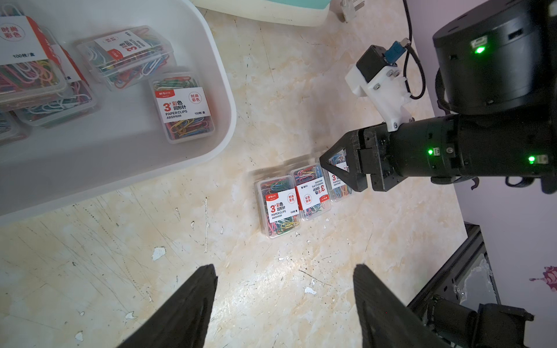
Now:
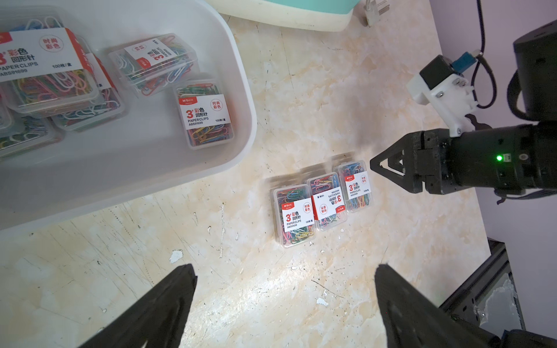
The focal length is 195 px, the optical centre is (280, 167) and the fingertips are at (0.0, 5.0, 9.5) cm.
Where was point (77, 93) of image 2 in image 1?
[42, 84]
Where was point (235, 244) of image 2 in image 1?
[220, 238]
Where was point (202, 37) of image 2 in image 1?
[179, 30]
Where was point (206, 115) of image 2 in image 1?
[185, 108]
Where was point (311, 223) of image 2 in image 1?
[295, 213]
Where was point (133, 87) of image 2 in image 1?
[105, 79]
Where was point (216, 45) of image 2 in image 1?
[193, 38]
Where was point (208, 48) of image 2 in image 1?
[184, 41]
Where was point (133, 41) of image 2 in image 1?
[104, 33]
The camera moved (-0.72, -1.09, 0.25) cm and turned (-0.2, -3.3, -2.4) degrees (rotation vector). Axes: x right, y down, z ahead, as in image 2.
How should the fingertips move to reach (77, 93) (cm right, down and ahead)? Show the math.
Match in image 1: (42, 84)
Lens distortion: small, but non-square pixels can throw off triangulation
Estimated depth ~ 15.2 cm
Right of the camera ~ -15.9 cm
Down from the camera ~ -5.5 cm
Offset = (right, down, depth) - fingertips = (-15.9, -5.5, 15.2) - (0.0, 5.0, 9.5) = (-15.9, -10.5, 5.7) cm
If I closed now, would that point be between the fingertips? no
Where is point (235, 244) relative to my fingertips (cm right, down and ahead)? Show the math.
Match in image 1: (220, 238)
Lens distortion: small
With the camera's turn undone = (220, 238) rotated by (0.2, 3.3, 2.4) degrees = (229, 234)
Shift in y = 234 - 244 = -10 px
Pixels from centre = 234 - 167 = 67 px
Depth = (focal length * move down - pixels from centre * move ahead) / shift = (195 * (-1.09) - 67 * 0.25) / (-10) = (-212.55 - 16.75) / (-10) = -229.3 / (-10) = 22.9 cm
Right of the camera ~ -5.3 cm
Down from the camera ~ 8.5 cm
Offset = (right, down, depth) - fingertips = (-5.3, 8.5, 22.9) - (0.0, 5.0, 9.5) = (-5.3, 3.5, 13.4) cm
If I closed now, would that point be between the fingertips? no
